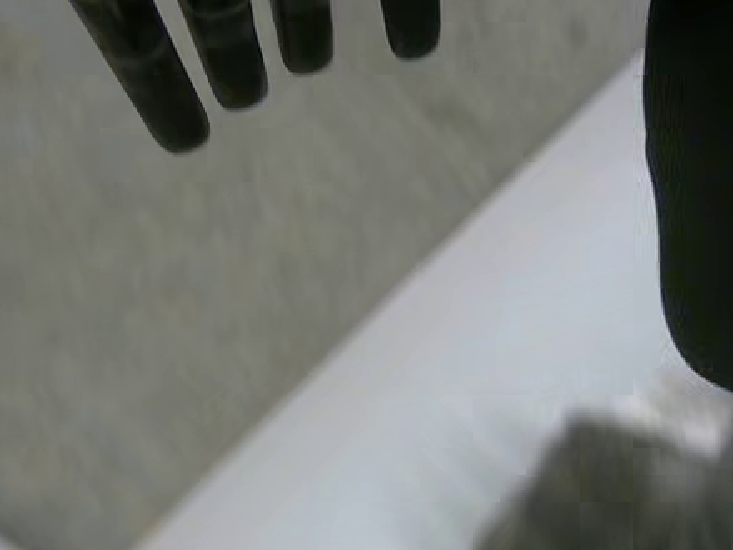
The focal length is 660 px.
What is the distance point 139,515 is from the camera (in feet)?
2.219

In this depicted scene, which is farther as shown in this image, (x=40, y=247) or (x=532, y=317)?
(x=40, y=247)

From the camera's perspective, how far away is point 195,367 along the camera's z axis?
0.668 metres

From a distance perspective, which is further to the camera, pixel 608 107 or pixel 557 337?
pixel 608 107

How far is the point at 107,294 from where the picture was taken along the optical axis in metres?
0.636

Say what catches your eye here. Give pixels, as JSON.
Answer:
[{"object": "towel", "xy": [670, 545]}]

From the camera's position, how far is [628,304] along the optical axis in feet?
1.355

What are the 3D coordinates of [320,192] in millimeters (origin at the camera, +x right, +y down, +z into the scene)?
(-46, -84, 674)

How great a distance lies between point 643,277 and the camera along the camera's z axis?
423 mm

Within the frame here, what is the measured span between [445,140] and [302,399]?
1.018 feet

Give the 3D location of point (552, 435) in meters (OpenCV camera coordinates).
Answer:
(0.108, 0.094, 0.374)

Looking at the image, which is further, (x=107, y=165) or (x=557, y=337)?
(x=107, y=165)

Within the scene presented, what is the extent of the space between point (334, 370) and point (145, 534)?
25.1 centimetres

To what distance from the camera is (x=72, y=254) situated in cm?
62.3

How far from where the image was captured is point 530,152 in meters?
0.728

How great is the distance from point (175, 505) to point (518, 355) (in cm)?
41.6

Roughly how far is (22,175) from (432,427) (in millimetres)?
425

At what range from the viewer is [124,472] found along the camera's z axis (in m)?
0.666
